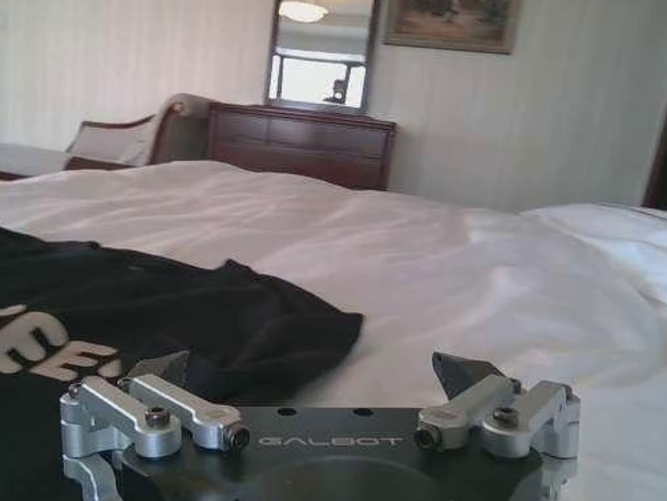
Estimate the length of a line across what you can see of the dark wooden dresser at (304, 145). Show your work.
Real size ≈ 112.5 cm
Endpoints: (210, 136), (390, 155)
Size in the image = √((390 − 210)² + (155 − 136)²) = 181 px
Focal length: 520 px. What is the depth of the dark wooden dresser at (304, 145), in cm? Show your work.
Depth = focal length × real size / size in the image = 520 × 112.5 / 181 = 323.2 cm
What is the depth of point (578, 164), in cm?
329.8
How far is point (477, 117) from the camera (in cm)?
338.6
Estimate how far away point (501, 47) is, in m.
3.271
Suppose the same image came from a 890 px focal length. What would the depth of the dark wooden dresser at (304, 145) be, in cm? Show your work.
Depth = focal length × real size / size in the image = 890 × 112.5 / 181 = 553.2 cm
